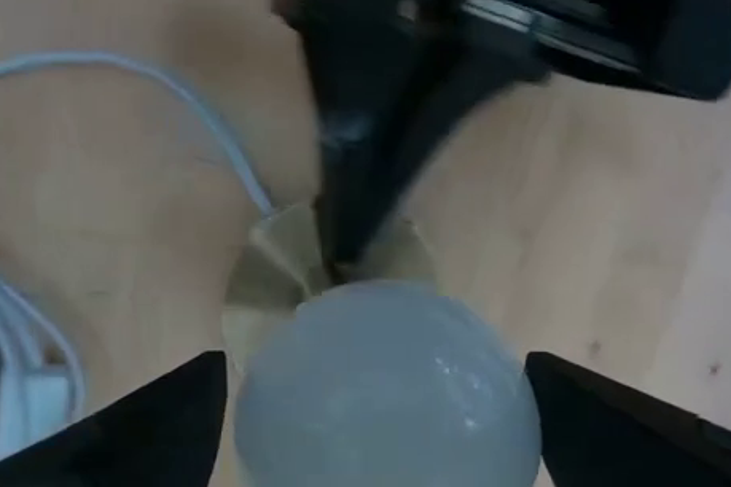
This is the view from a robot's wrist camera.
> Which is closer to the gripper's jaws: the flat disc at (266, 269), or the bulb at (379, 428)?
the bulb
